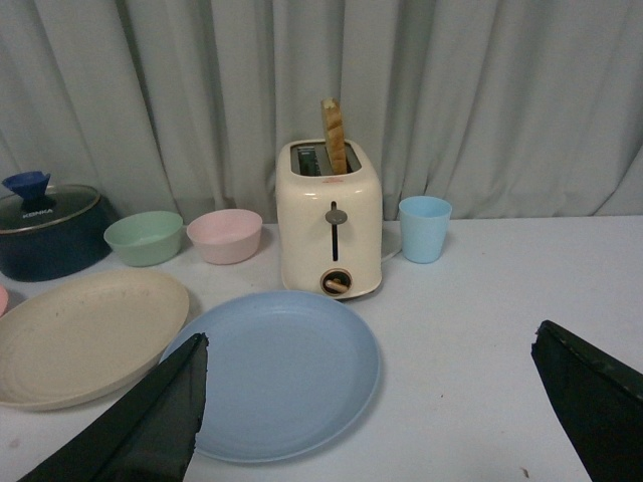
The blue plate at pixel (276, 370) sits 17 inches from the camera.
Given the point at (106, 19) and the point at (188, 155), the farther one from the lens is the point at (188, 155).
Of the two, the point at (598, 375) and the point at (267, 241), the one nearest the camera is the point at (598, 375).
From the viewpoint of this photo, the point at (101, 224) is 25 inches away.
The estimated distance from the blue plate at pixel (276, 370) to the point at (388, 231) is 14 inches.
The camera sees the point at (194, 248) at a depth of 26 inches.
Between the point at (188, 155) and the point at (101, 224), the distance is 7 inches.
